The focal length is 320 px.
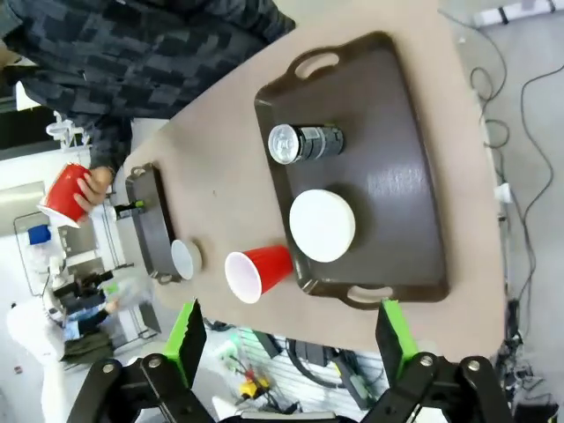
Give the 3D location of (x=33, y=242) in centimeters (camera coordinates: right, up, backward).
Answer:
(-329.7, -31.8, -323.6)

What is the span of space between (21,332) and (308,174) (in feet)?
2.591

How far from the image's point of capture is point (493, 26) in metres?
0.934

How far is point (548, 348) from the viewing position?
1.001 meters

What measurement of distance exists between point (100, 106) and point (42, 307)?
0.504m

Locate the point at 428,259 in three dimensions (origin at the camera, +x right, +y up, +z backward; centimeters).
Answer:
(20.6, -6.0, -43.0)

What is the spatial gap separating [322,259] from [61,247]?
4.399 m

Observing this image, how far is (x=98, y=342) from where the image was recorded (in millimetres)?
3510

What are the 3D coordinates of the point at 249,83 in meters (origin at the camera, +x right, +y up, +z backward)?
(-0.072, 0.267, -0.592)

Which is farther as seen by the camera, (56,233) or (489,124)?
(56,233)

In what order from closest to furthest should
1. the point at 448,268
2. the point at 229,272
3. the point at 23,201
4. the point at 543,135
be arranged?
the point at 448,268 → the point at 229,272 → the point at 543,135 → the point at 23,201

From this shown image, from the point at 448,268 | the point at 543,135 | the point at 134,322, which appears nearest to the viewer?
the point at 448,268

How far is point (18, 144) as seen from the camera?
3296 mm

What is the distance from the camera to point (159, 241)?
101.8 cm

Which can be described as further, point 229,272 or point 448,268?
point 229,272

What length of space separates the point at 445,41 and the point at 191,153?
0.636 m

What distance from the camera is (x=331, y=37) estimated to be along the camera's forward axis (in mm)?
451

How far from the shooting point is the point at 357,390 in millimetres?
717

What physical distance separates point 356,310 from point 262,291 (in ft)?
0.557

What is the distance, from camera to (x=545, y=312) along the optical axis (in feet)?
3.304

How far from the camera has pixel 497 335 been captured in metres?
0.371

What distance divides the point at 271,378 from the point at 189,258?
548mm

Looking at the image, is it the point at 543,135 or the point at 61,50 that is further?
the point at 543,135
